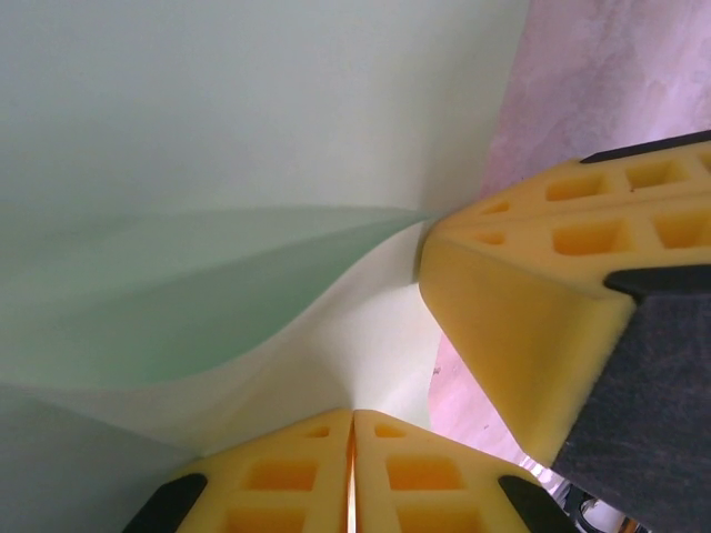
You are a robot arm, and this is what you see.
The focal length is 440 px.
> Could you estimate how far point (404, 311) is from the camera (inches)? Round it. Spell it out.
four inches
> distance from camera to point (272, 462) (inches)? Round it. Spell it out.
three inches
> How far away from the viewer does point (17, 341) sit (inches)? Round it. Spell it out.
two inches
> Estimate the camera's range to point (590, 51). Report lengths in inches. Round it. Spell it out.
four inches
> Check whether the distance from the camera to point (39, 420) exceeds 1 inch. (yes/no)
yes
> I want to know how far point (323, 419) is from the camera. Report lengths in inches. Round it. Spell it out.
three inches
